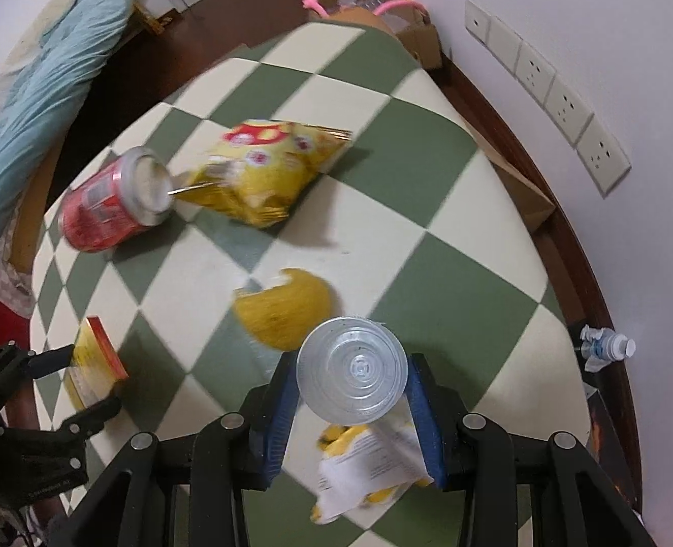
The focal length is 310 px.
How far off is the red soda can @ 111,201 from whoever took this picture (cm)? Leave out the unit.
18.4

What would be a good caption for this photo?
A robot gripper holds a clear round object above a checkered table scattered with snack wrappers and a can.

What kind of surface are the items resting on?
A green and white checkered tabletop

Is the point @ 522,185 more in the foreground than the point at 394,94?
No.

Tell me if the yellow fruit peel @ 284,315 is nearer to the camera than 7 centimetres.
No.

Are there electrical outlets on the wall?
Yes, there are.

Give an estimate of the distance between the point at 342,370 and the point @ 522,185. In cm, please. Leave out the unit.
42.4

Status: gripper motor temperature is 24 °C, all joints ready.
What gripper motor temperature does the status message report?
The gripper motor temperature is 24 °C.

